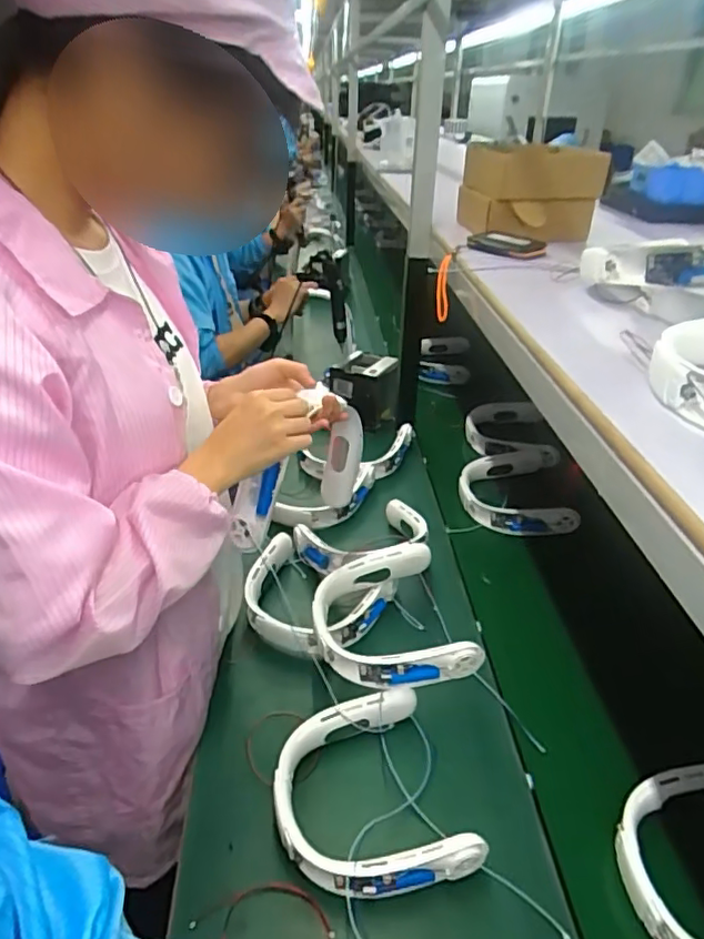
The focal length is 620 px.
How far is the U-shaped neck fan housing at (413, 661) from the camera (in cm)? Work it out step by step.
Endpoints: (370, 553), (435, 684)
Actual span ≈ 21.2 cm
Span in pixels = √((435 − 370)² + (684 − 553)²) = 146 px
Depth = focal length × actual span / span in pixels = 620 × 21.2 / 146 = 90.0 cm
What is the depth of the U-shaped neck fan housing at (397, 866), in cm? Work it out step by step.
Endpoints: (322, 710), (410, 893)
Actual span ≈ 24.1 cm
Span in pixels = √((410 − 322)² + (893 − 710)²) = 203 px
Depth = focal length × actual span / span in pixels = 620 × 24.1 / 203 = 73.6 cm
